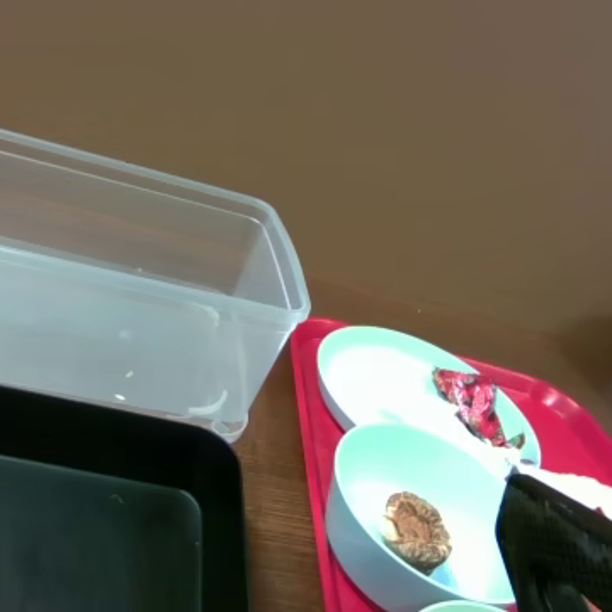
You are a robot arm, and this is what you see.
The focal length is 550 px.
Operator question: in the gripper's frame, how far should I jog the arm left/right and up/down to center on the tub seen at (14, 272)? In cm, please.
11.3 centimetres to the left, 3.6 centimetres down
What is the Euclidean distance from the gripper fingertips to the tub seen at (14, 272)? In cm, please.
approx. 22.5 centimetres
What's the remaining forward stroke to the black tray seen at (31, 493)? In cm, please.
approx. 14.0 centimetres
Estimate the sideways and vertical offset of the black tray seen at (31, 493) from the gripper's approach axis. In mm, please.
104 millimetres to the left, 137 millimetres down
